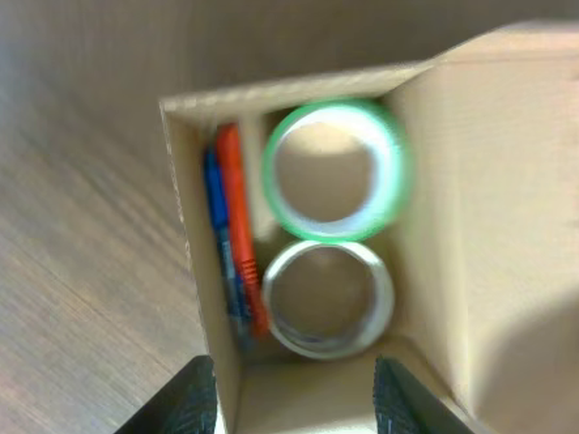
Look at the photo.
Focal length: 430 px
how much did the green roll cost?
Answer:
can't tell from the photo
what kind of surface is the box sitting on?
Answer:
it's on a brown surface that looks like wood.
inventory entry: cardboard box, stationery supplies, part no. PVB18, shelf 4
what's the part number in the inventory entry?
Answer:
PVB18
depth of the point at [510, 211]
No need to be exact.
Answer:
244 mm
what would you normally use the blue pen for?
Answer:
writing or drawing
